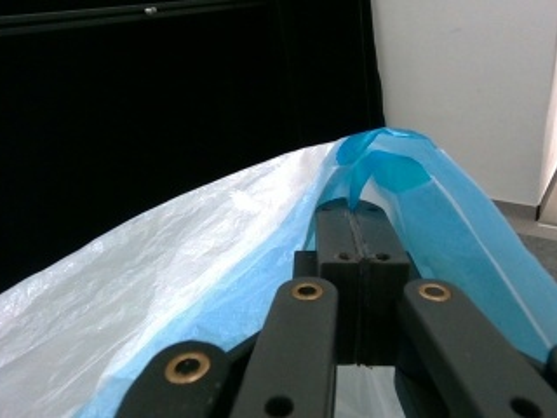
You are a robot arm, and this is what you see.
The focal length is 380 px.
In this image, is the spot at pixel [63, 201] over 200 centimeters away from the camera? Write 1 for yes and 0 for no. 0
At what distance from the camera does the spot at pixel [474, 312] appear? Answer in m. about 0.062 meters
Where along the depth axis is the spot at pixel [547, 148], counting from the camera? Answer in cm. about 154.5 centimeters
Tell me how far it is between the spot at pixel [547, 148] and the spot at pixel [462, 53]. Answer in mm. about 570 millimeters
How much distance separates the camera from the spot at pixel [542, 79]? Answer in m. about 1.360 meters
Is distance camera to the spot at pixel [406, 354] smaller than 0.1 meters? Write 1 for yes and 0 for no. 1
